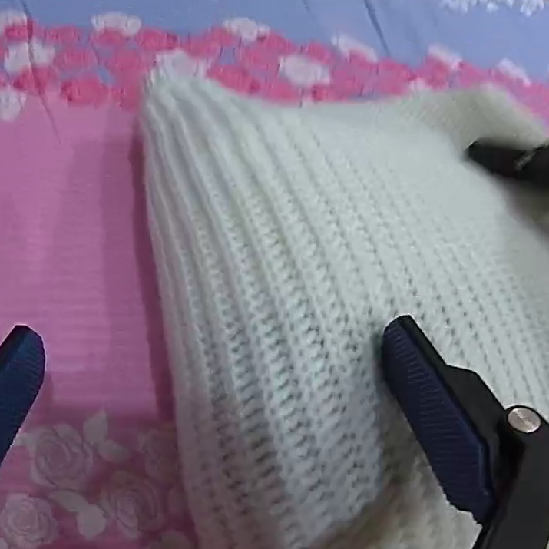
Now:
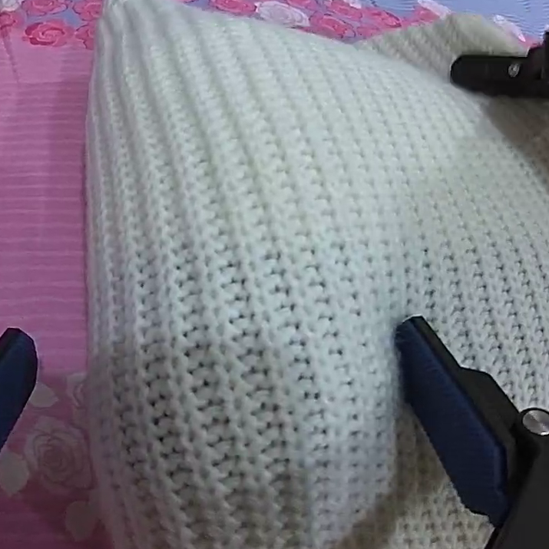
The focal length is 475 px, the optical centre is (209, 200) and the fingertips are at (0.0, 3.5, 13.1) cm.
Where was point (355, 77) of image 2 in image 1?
[392, 166]
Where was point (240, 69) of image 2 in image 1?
[294, 163]
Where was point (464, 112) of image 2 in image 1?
[484, 192]
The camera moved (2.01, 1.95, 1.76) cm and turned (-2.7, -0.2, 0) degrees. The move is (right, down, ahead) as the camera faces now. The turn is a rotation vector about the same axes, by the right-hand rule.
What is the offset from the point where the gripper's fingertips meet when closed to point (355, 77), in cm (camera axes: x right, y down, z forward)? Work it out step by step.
Match in image 1: (392, 166)
Lens distortion: too large to triangulate
Depth ≈ 14.8 cm
Right of the camera ≈ 4.8 cm
Down from the camera ≈ -4.0 cm
From the fingertips = (right, down, depth) − fingertips = (4.8, -4.0, 14.8) − (0.0, 3.5, 13.1) = (4.8, -7.5, 1.7) cm
Between the fingers? no
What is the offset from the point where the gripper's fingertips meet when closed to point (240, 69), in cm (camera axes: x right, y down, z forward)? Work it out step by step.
Match in image 1: (294, 163)
Lens distortion: small
Corrected for the turn = (294, 163) rotated by (2.7, 0.2, 0) degrees = (296, 140)
Shift in y = 140 − 69 = 71 px
Pixels from centre = 140 − 200 = -60 px
Depth = (focal length × move down − pixels from centre × move ahead) ÷ shift = (475 × 1.95 − (-60) × 1.76) ÷ 71 = (926.25 − (-105.6)) ÷ 71 = 1031.85 ÷ 71 = 14.5 cm
Right of the camera = (x − centre x) × depth ÷ focal length = (240 − 209) × 14.5 ÷ 475 = 0.9 cm
Down from the camera = (y − centre y) × depth ÷ focal length = (69 − 200) × 14.5 ÷ 475 = -4.0 cm
From the fingertips = (right, down, depth) − fingertips = (0.9, -4.0, 14.5) − (0.0, 3.5, 13.1) = (0.9, -7.5, 1.4) cm
Between the fingers? no
